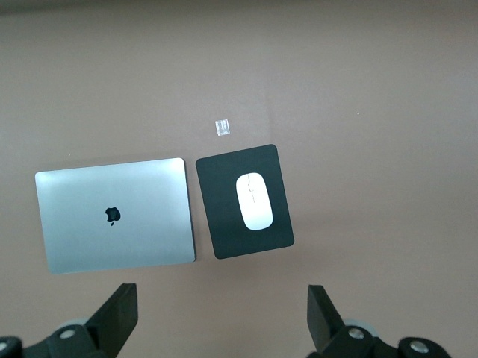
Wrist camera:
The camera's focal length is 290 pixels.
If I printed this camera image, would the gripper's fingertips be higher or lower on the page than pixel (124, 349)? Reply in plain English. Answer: The gripper's fingertips are higher in the camera image.
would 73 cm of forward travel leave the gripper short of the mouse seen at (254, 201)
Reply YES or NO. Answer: NO
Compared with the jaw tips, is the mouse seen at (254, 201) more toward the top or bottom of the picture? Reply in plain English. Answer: The mouse seen at (254, 201) is nearer the top of the picture than the jaw tips.
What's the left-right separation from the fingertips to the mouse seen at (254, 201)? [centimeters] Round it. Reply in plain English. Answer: To line the gripper up with the mouse seen at (254, 201), it needs to move 4 cm right.
